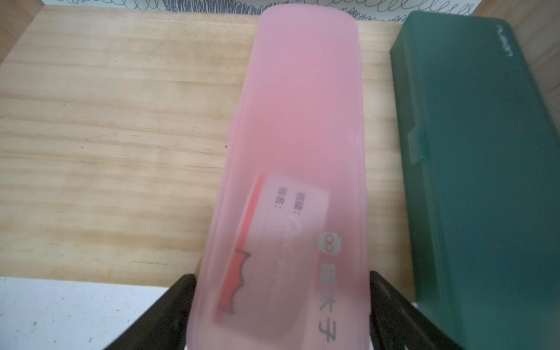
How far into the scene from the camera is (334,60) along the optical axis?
0.437 feet

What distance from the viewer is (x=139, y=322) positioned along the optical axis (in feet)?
0.223

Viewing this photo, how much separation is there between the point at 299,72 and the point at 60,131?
0.162m

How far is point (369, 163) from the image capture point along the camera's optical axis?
123mm

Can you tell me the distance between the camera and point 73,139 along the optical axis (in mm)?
127

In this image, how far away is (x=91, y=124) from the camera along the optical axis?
13.1 centimetres

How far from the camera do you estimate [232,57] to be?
154 millimetres

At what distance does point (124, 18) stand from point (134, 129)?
0.110 m

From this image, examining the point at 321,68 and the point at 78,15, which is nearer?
the point at 321,68

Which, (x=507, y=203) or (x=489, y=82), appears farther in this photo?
(x=489, y=82)

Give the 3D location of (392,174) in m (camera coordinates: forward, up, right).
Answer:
(0.121, -0.002, 0.071)

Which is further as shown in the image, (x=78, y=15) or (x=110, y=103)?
(x=78, y=15)

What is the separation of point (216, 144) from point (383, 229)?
0.110 meters

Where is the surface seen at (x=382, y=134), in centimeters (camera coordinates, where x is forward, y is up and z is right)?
(13.0, 2.2, 7.0)

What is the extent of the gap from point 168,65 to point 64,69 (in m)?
0.078

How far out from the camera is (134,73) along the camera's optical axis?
0.148 metres

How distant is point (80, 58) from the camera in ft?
0.500
